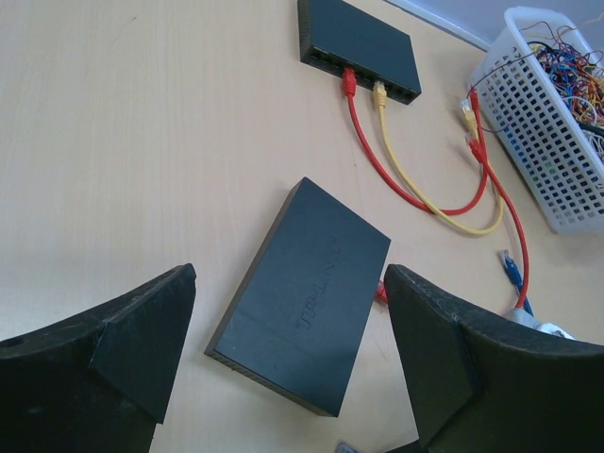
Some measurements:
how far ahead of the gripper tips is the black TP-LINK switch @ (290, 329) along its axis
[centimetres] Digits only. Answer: 2.6
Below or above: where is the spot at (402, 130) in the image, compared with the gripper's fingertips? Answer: above
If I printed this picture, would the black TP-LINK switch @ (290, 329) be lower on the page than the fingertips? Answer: yes
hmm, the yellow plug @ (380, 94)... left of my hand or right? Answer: right
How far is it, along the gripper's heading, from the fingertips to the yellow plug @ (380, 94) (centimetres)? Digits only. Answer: 30.4
